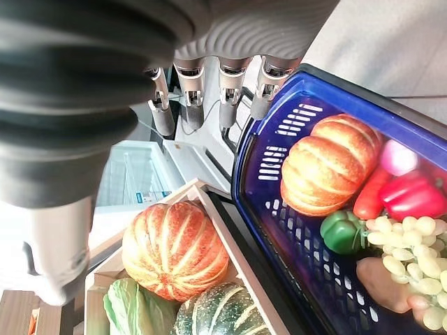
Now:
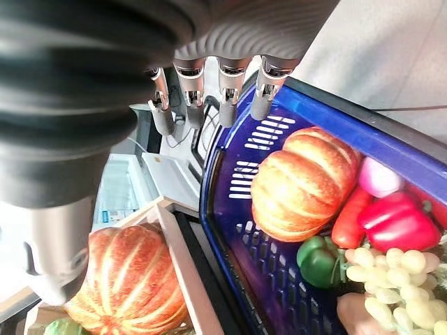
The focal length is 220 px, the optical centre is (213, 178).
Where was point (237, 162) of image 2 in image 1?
[267, 147]
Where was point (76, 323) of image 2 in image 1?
[134, 282]
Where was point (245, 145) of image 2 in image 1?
[275, 131]
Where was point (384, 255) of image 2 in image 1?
[400, 222]
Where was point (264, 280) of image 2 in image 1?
[293, 247]
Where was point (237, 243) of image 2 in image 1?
[268, 218]
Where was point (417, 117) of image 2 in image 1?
[435, 104]
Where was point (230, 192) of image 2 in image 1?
[259, 174]
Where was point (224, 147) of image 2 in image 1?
[257, 134]
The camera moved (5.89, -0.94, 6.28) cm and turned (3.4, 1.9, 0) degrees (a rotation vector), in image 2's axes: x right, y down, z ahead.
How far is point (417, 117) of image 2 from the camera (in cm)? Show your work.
Same point in image 1: (435, 104)
Lens distortion: small
With the camera's turn undone = (435, 104) rotated by (-3.4, -1.9, 0) degrees = (417, 120)
Disparity in y = 120 − 117 = 3 px, too small to triangulate
Depth by eye ≈ 47.6 cm
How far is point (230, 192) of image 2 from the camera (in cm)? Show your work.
Same point in image 1: (259, 174)
Lens distortion: small
With the camera's turn undone = (259, 174) rotated by (-3.4, -1.9, 0) degrees = (251, 187)
Disparity in x = 251 − 230 = 21 px
Pixels from centre = 251 − 213 = 38 px
Depth = (focal length × move right − pixels from centre × move ahead) ÷ disparity = (220 × 5.89 − 38 × 6.28) ÷ 21 = (1295.8 − 238.64) ÷ 21 = 1057.16 ÷ 21 = 50.3 cm
